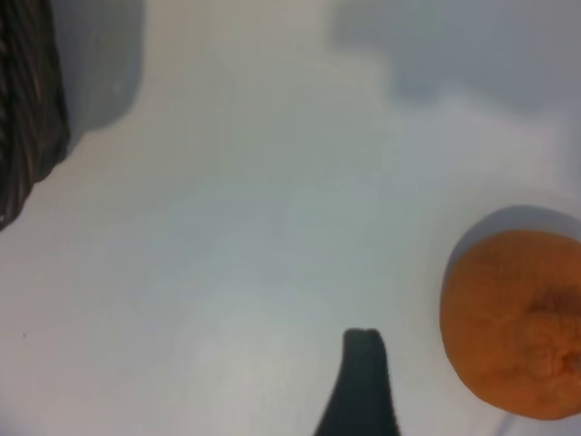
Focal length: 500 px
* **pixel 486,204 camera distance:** 246 millimetres
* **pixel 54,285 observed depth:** 271 millimetres
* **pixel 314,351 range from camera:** 260 millimetres
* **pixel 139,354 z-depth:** 270 millimetres
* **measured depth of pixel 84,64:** 259 millimetres
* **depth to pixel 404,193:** 250 millimetres
